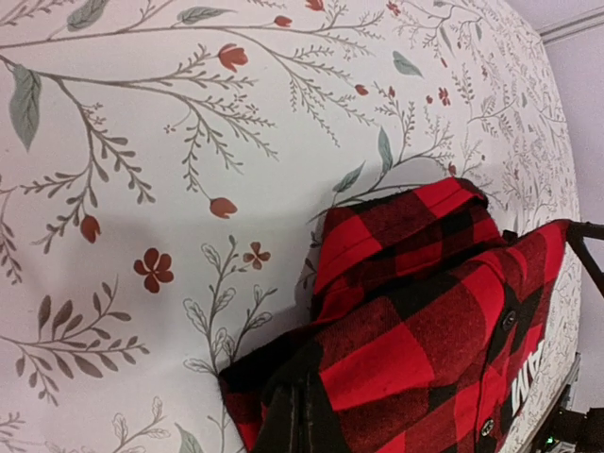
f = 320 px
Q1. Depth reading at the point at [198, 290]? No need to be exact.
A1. About 129 millimetres.

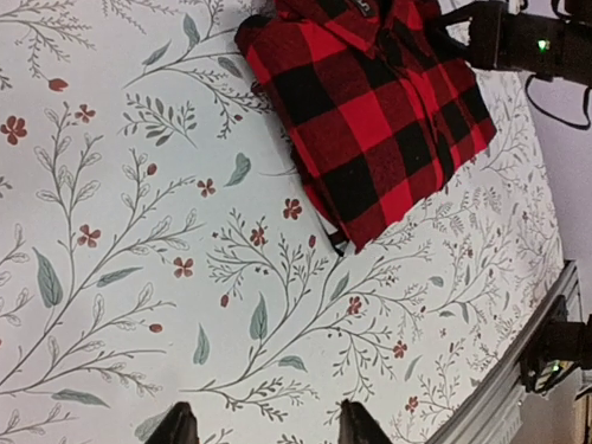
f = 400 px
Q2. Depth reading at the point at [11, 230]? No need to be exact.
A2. About 187 millimetres.

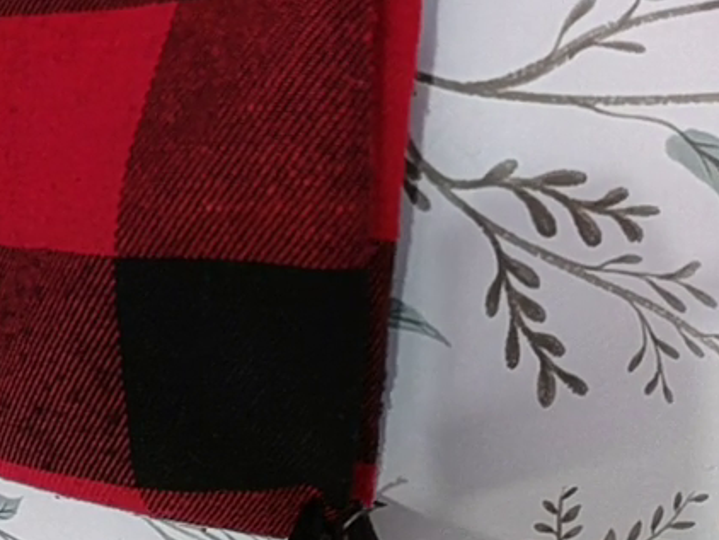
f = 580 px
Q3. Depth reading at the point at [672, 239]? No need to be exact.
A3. About 84 millimetres.

